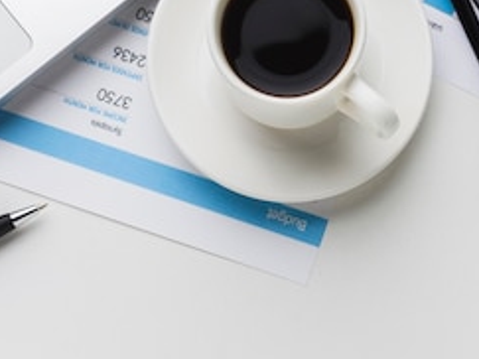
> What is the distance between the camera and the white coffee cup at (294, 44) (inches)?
Close to 24.0 in.
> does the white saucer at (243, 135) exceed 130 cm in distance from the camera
no
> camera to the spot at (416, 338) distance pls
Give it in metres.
The depth is 0.645 m.
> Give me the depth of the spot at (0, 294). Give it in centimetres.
Roughly 64.3 cm from the viewpoint.
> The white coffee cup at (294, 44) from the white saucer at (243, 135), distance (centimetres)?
That's roughly 4.2 cm.
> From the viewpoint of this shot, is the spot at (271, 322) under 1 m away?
yes
